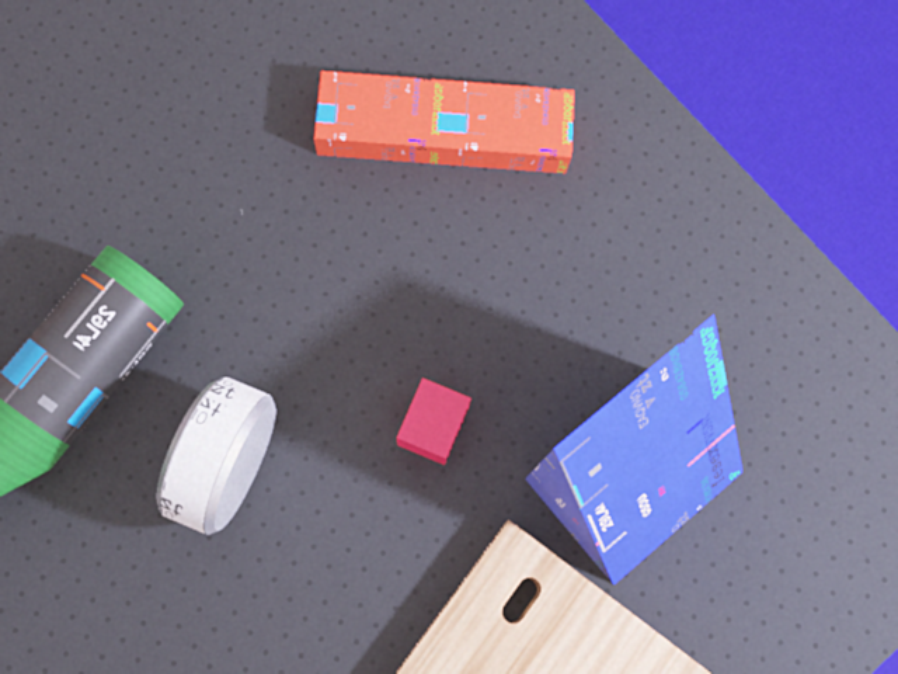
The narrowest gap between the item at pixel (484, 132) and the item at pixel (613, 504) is 14.1 centimetres.
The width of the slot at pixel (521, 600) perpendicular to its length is 1.4 centimetres.
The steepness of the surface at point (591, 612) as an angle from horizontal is 0 degrees.
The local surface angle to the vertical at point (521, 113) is 90 degrees.
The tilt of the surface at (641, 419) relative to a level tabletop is 60 degrees.
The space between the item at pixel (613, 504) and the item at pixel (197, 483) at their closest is 15.3 centimetres.
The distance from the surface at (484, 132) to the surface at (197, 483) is 28.1 centimetres.
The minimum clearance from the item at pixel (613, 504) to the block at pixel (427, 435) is 4.9 centimetres.
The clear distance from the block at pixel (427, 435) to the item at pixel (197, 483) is 7.3 centimetres.
